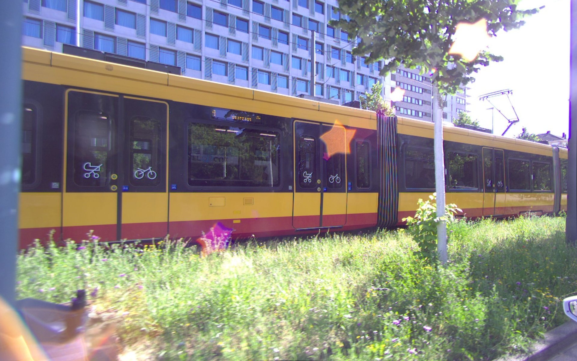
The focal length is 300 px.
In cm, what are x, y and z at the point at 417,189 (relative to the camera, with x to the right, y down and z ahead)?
(371, 18, 863)

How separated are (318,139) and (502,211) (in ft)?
29.4

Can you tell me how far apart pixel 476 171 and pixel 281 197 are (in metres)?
8.94

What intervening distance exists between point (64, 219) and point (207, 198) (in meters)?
2.20

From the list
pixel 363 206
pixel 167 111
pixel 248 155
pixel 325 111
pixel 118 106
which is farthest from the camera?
pixel 363 206

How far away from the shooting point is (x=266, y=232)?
251 inches

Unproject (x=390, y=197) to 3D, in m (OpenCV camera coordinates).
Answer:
(2.75, 0.39, 8.15)

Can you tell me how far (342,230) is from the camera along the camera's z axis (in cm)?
840

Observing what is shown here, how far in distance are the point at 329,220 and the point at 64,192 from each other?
5.16 meters

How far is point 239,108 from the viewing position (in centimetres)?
604

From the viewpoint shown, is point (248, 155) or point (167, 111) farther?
point (248, 155)

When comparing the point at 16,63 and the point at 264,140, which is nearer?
the point at 16,63

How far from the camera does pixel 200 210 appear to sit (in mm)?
5581

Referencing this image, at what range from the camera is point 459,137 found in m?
9.96

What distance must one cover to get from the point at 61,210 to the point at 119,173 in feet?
3.06

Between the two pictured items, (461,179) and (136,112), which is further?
(461,179)

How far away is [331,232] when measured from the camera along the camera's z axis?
713 cm

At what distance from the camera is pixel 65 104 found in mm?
4622

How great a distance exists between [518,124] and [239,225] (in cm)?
3372

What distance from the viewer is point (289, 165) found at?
6.35m

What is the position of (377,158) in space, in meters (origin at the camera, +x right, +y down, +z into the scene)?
(2.36, -0.62, 8.05)

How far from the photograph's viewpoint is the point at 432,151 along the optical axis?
4.42 meters

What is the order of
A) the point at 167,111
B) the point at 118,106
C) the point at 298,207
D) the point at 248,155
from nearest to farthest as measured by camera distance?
1. the point at 118,106
2. the point at 167,111
3. the point at 248,155
4. the point at 298,207
